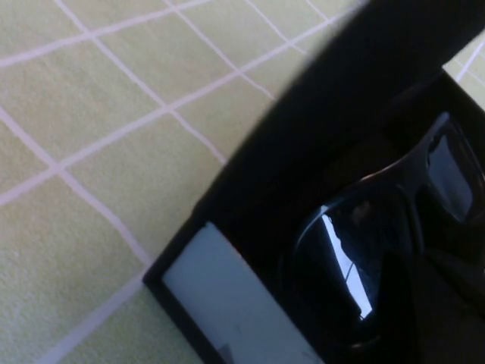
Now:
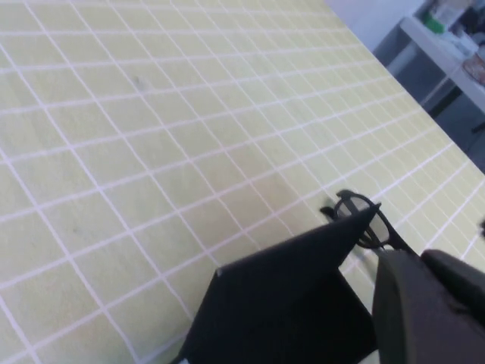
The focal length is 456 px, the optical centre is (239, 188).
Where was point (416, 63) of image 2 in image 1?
out of view
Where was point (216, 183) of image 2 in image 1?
out of view
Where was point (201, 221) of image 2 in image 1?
[218, 26]
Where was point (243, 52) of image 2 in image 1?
out of view
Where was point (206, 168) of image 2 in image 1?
out of view
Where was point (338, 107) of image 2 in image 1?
out of view
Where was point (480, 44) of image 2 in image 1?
out of view
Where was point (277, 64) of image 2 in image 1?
out of view
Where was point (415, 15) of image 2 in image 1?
out of view
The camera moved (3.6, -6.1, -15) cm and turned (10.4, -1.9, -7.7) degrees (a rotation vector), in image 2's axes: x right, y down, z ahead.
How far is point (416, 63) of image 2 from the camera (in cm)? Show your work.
Match in image 1: out of view, so can't triangulate
Depth ≈ 132.2 cm
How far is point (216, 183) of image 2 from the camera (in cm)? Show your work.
Match in image 1: out of view, so can't triangulate
Depth ≈ 40.4 cm
